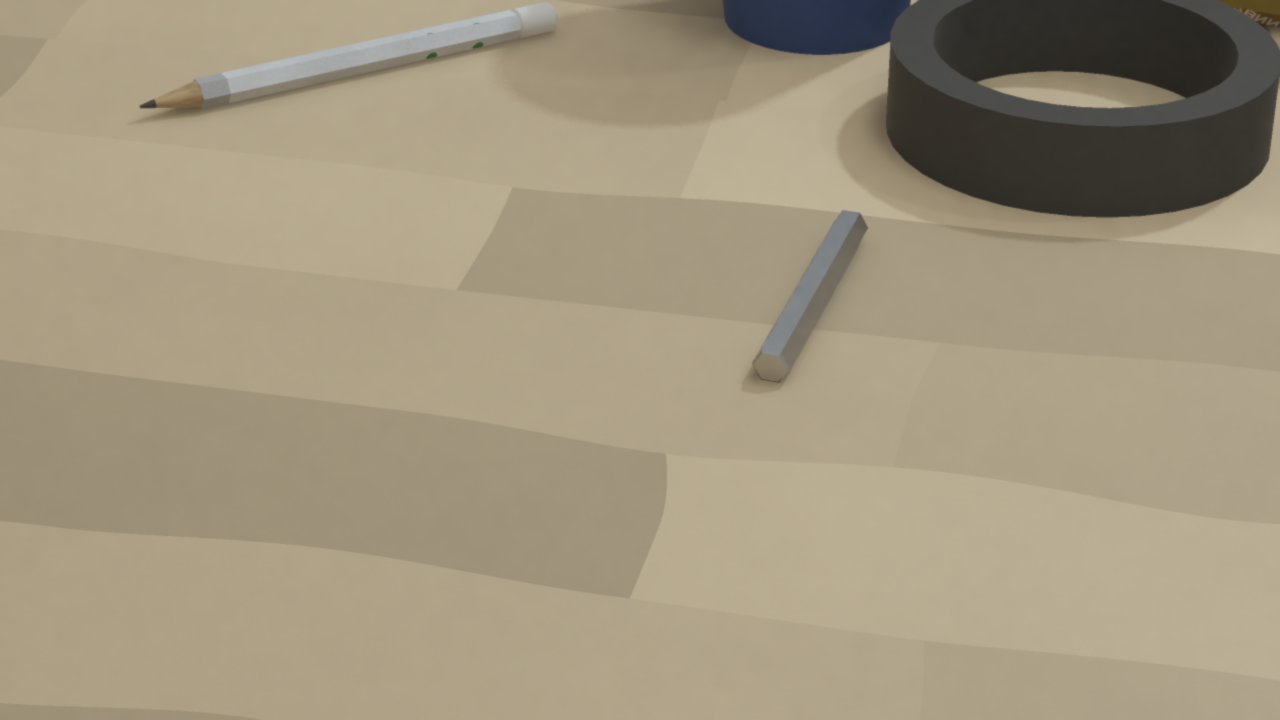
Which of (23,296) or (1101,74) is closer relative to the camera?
(23,296)

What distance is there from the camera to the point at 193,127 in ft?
2.356

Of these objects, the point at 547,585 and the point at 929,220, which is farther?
the point at 929,220

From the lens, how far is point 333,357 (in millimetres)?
616

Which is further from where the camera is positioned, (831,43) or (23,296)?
(831,43)

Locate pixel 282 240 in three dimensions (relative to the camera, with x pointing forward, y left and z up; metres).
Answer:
(0.664, 0.084, 0.028)

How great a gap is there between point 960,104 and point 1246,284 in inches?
3.23

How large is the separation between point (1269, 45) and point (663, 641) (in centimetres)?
27.3

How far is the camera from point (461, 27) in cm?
75.7

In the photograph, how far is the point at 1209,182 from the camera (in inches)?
26.82

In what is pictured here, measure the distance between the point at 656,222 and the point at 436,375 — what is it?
0.088 meters

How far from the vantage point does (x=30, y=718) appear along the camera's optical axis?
0.502 meters

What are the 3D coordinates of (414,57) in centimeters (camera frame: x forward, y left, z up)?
(75.2, 6.0, 8.0)

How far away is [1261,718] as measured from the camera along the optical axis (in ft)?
1.655

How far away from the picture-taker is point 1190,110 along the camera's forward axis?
2.210 feet

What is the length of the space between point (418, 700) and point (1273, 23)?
379mm

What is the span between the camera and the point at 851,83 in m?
0.745
